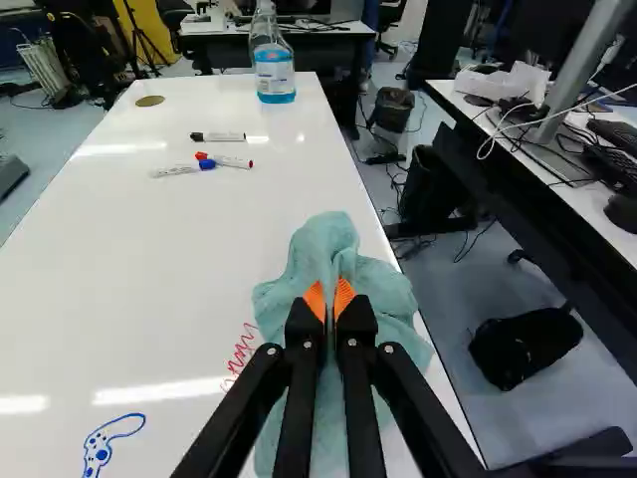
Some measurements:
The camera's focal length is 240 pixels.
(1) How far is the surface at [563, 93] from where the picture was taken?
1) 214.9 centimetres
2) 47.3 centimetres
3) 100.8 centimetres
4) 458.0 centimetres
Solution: 2
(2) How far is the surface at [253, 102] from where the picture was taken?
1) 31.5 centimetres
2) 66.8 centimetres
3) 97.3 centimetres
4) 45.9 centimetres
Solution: 2
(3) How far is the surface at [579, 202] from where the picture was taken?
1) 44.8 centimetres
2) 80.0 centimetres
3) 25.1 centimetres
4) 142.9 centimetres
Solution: 1
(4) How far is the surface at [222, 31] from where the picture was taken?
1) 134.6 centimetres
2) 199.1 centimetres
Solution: 1
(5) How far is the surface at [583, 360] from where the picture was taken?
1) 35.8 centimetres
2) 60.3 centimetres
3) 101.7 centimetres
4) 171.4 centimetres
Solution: 3
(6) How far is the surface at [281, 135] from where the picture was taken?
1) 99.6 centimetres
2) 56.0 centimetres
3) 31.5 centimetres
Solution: 2
